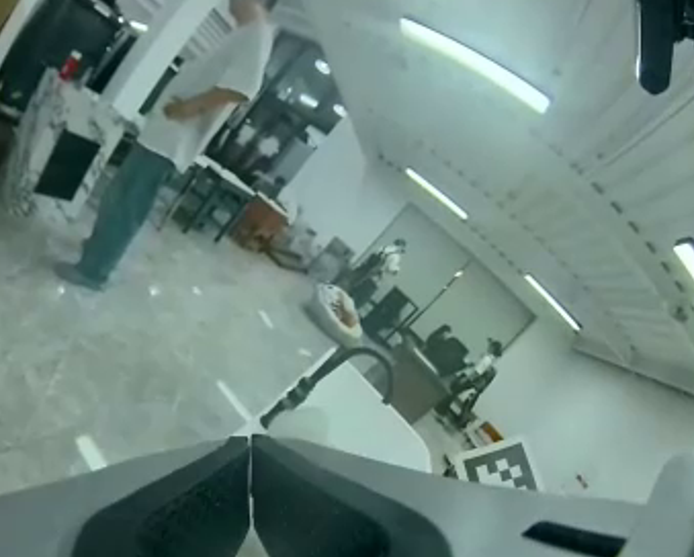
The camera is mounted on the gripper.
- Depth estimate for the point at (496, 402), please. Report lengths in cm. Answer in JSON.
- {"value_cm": 531.2}
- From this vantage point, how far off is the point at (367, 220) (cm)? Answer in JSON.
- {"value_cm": 567.4}
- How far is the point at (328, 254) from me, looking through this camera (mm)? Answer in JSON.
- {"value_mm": 5735}
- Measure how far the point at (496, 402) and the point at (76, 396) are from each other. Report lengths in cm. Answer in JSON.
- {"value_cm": 601.7}
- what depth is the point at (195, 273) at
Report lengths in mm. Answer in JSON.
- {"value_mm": 2377}
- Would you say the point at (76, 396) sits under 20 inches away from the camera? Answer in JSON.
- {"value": false}
